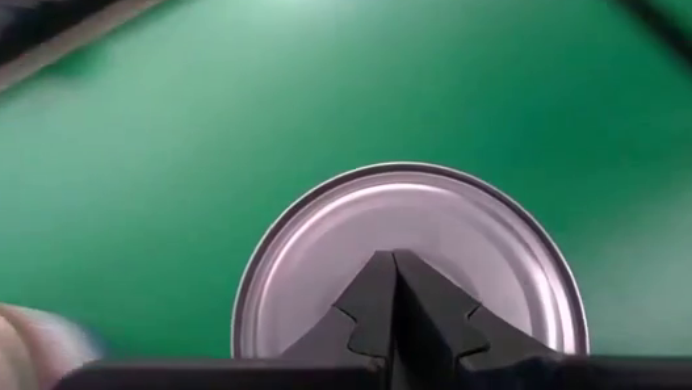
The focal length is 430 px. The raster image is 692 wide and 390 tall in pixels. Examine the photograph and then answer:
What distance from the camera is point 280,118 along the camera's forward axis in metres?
0.13

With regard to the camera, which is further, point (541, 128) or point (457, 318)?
point (541, 128)

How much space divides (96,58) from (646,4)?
0.596 feet

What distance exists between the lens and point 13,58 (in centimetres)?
16.8

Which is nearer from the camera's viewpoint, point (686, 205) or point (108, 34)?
point (686, 205)

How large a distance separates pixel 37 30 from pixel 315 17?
115 millimetres

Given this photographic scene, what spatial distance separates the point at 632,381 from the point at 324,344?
0.04m

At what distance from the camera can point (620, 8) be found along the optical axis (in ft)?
0.39

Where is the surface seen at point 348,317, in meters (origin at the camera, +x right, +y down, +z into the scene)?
(0.000, 0.020, 0.070)

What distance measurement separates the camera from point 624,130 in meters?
0.11

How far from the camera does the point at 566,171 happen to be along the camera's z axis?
11.1 centimetres

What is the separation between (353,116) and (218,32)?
0.06m

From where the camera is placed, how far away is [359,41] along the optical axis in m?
0.13

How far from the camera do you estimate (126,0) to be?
0.16m

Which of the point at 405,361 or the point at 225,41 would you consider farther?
the point at 225,41

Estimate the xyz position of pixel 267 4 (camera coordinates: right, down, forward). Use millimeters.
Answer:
(-27, -64, 145)

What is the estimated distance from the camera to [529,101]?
0.385 ft

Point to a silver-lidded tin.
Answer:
(317,242)
